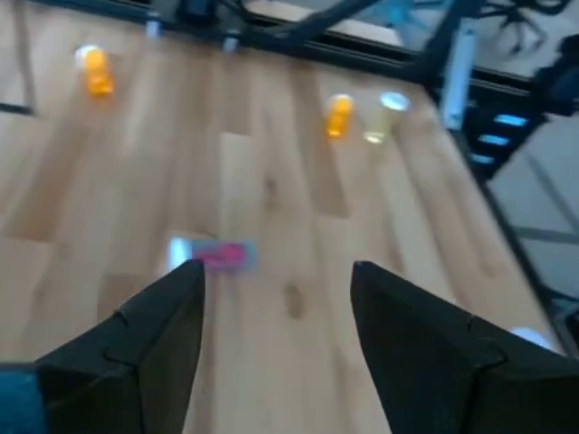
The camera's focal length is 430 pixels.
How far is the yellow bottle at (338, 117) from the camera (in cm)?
55.0
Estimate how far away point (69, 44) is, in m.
0.517
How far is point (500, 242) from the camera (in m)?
0.465
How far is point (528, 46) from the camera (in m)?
3.345
